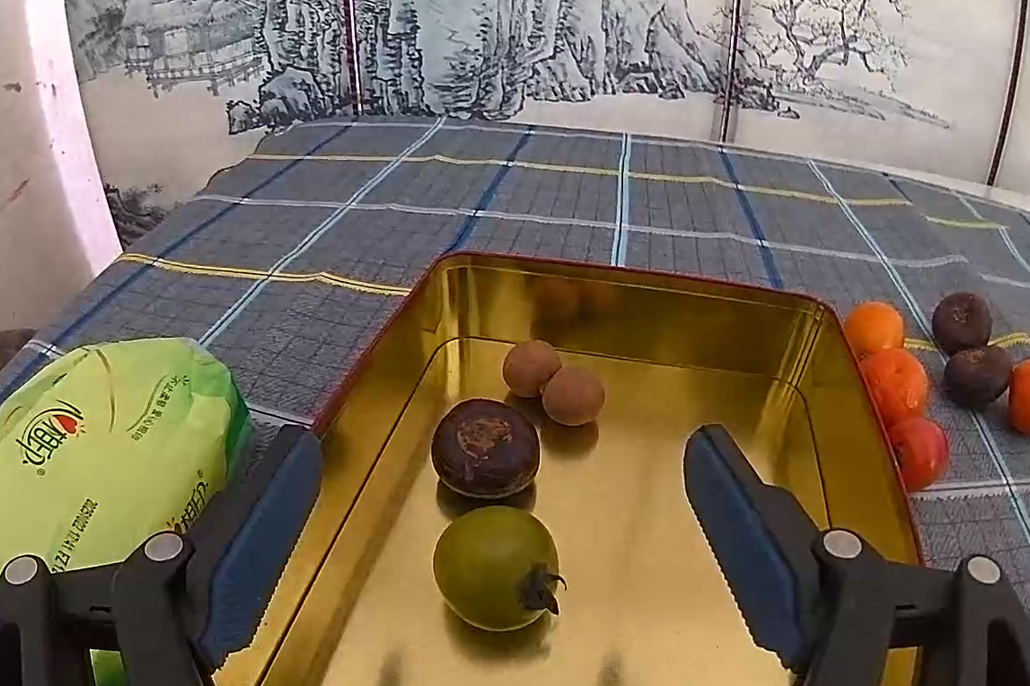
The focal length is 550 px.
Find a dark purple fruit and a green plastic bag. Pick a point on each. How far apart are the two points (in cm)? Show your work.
Dark purple fruit: at (486, 447), depth ≈ 18.2 cm
Green plastic bag: at (95, 465), depth ≈ 12.1 cm
Difference in the image plane ≈ 11.1 cm
Depth difference = 18.2 − 12.1 = 6.1 cm
Distance = √(difference in the image plane² + depth difference²) = √(11.1² + 6.1²) = 12.7 cm
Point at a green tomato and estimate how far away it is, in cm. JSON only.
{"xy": [497, 566], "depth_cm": 13.2}
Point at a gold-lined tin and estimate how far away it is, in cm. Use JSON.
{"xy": [688, 294], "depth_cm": 22.6}
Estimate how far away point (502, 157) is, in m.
0.50
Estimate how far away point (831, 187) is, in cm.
46.4
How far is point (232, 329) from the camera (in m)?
0.27
